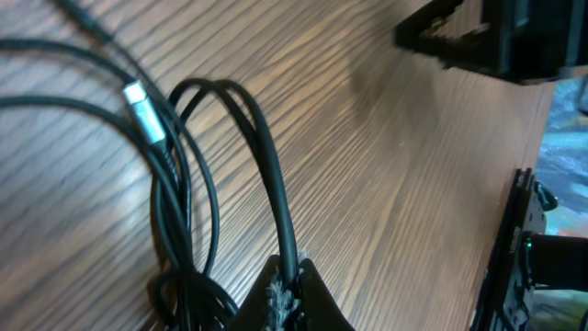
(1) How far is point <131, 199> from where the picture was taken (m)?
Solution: Somewhere near 0.154 m.
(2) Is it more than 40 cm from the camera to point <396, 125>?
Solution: No.
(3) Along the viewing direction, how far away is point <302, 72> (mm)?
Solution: I'd estimate 232 mm.
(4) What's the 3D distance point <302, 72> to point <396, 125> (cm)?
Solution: Somewhere around 12.1 cm.
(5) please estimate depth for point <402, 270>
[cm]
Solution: Approximately 27.9 cm.
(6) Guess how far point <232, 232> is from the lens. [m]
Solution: Close to 0.184 m.
